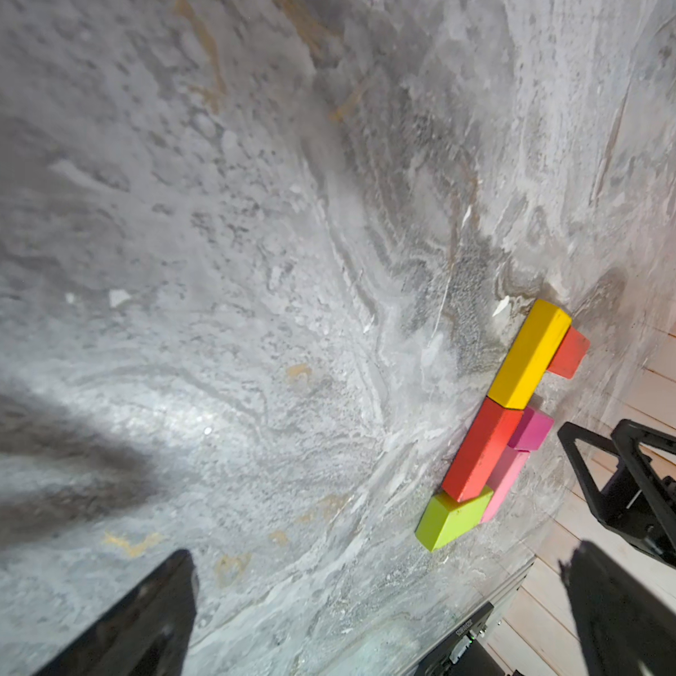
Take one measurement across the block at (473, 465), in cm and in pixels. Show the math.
True size ≈ 6.0 cm
Opposite edges: (455, 500), (504, 407)
Size in pixels = √((504 − 455)² + (500 − 407)²) = 105 px
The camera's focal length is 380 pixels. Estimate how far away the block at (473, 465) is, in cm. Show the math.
Depth = focal length × true size ÷ size in pixels = 380 × 6.0 ÷ 105 = 21.7 cm
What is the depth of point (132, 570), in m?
0.11
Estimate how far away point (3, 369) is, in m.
0.07
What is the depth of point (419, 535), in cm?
23.8
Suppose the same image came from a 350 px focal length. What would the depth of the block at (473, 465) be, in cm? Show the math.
Depth = focal length × true size ÷ size in pixels = 350 × 6.0 ÷ 105 = 20.0 cm
